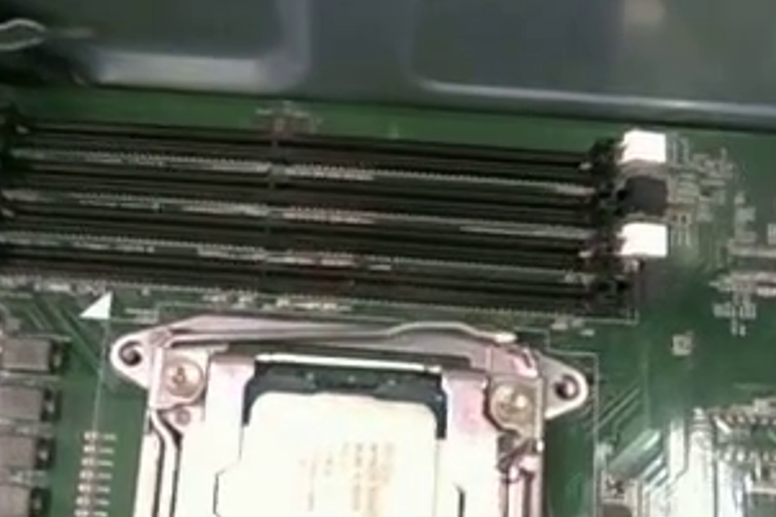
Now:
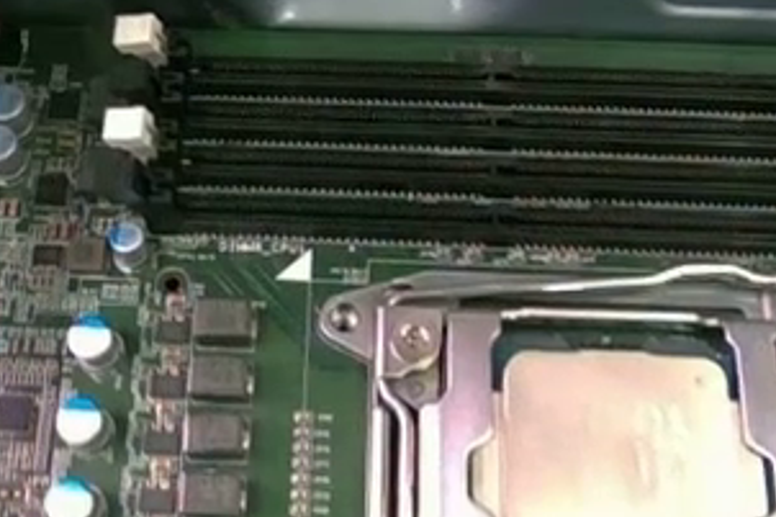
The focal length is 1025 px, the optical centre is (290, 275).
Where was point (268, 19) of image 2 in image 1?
[94, 78]
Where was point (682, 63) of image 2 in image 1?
[448, 131]
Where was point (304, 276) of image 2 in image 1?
[103, 315]
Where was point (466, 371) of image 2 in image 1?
[222, 406]
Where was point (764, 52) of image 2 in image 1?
[523, 123]
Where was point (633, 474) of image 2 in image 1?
[347, 499]
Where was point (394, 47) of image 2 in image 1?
[197, 110]
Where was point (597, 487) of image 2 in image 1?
[317, 509]
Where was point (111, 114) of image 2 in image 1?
out of view
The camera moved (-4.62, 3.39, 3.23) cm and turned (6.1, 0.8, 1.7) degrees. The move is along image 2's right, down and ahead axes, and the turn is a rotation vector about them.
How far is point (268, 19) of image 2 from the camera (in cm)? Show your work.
In image 1: (94, 78)
Lens distortion: small
Without the rotation = (94, 78) rotated by (-6.1, -0.8, -1.7) degrees = (78, 195)
Disparity in x = 78 - 268 = -190 px
Pixels from centre = 78 - 290 = -212 px
Depth = (focal length * move right - pixels from centre * move ahead) / disparity = (1025 * (-4.62) - (-212) * 3.23) / (-190) = (-4735.5 - (-684.76)) / (-190) = -4050.74 / (-190) = 21.3 cm
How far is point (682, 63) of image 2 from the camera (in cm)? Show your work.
In image 1: (448, 131)
Lens distortion: small
Without the rotation = (448, 131) rotated by (-6.1, -0.8, -1.7) degrees = (429, 237)
Disparity in x = 429 - 682 = -253 px
Pixels from centre = 429 - 290 = 139 px
Depth = (focal length * move right - pixels from centre * move ahead) / disparity = (1025 * (-4.62) - 139 * 3.23) / (-253) = (-4735.5 - 448.97) / (-253) = -5184.47 / (-253) = 20.5 cm
